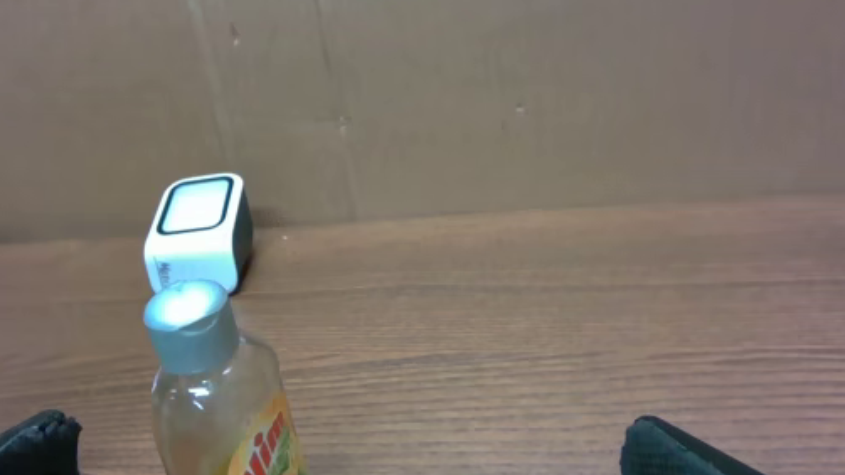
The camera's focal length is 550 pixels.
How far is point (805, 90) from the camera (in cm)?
50.7
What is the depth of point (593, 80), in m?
0.54
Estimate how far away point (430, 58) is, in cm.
56.2
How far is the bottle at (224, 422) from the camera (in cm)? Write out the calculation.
Actual size ≈ 5.1 cm
Endpoints: (157, 442), (286, 404)
Apparent size = √((286 − 157)² + (442 − 404)²) = 134 px
Depth = focal length × actual size ÷ apparent size = 550 × 5.1 ÷ 134 = 20.9 cm
